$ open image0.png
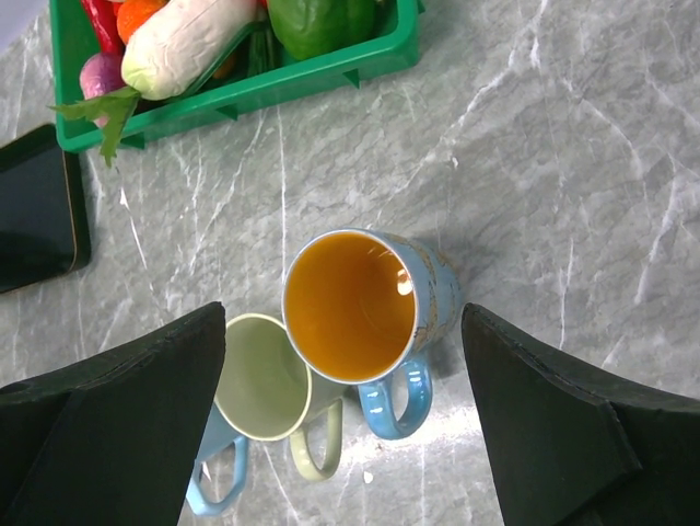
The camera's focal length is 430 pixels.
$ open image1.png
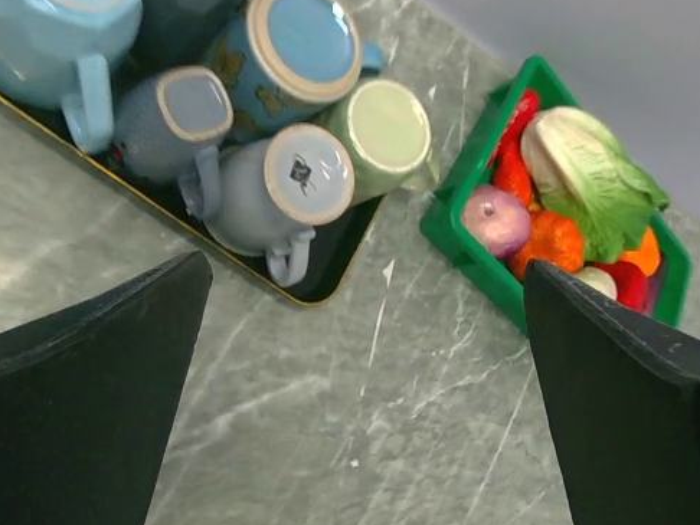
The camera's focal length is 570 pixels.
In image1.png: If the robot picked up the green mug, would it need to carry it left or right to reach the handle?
left
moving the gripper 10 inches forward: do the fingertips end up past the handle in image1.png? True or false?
true
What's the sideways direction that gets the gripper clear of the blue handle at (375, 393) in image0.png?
left
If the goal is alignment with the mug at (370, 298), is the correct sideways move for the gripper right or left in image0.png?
right
